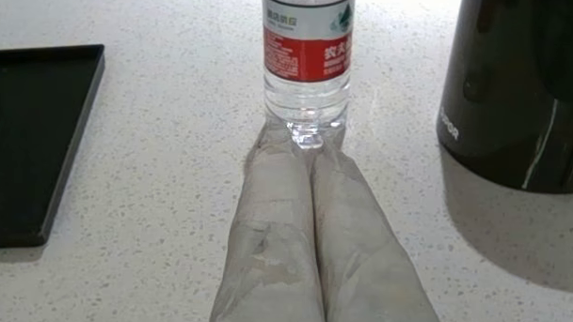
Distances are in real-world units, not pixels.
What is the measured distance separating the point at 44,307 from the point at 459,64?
30.9 cm

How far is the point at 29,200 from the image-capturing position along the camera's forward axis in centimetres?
41.2

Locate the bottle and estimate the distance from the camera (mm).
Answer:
[309,27], 394 mm

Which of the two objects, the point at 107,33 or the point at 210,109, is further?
the point at 107,33

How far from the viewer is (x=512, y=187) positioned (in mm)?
420

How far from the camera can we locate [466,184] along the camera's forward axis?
424 millimetres

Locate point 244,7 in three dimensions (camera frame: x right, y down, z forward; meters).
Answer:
(-0.045, -0.157, 0.631)

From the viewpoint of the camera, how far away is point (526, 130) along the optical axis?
38.9cm

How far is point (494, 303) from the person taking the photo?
1.146 ft

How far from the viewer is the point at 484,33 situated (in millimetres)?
381

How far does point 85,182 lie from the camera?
1.408 feet

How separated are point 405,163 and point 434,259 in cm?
8.9

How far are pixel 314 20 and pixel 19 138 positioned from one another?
25.0 centimetres

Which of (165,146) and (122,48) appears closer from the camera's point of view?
(165,146)

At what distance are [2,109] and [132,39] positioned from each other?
144 millimetres

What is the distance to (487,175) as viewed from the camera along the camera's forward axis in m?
0.423

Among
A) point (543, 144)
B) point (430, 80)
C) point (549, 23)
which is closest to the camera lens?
point (549, 23)

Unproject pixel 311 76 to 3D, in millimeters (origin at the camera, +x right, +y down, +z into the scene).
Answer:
(16, -57, 418)
